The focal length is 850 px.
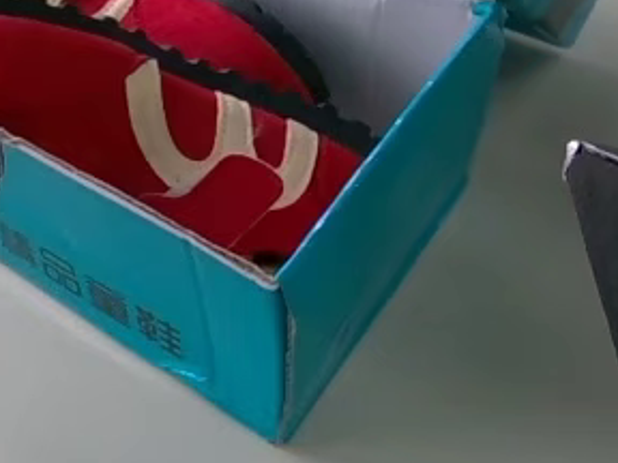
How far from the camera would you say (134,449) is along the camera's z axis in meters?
0.264

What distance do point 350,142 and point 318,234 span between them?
6.8cm

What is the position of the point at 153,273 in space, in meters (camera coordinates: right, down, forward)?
(-0.043, 0.011, 0.235)

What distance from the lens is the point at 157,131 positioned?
0.265m

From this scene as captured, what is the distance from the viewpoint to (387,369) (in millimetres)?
282

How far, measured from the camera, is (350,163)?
0.857 feet

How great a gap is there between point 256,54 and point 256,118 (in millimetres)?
35

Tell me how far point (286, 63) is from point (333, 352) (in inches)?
3.95

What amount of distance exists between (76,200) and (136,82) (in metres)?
0.051

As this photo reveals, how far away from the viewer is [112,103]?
26.5 centimetres

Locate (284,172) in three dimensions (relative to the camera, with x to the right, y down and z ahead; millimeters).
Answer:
(-8, -18, 260)

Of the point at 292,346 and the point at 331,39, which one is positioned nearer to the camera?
the point at 292,346

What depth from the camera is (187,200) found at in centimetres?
26.4

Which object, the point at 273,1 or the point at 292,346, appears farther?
the point at 273,1

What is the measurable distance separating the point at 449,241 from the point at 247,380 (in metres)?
0.104

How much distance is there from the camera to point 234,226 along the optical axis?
26.1cm

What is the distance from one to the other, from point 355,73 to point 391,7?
3.5 centimetres

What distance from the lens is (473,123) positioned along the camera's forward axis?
0.971 ft

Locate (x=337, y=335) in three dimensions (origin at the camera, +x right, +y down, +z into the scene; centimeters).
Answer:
(0.8, 3.1, 26.1)

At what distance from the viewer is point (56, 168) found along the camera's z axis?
0.739ft
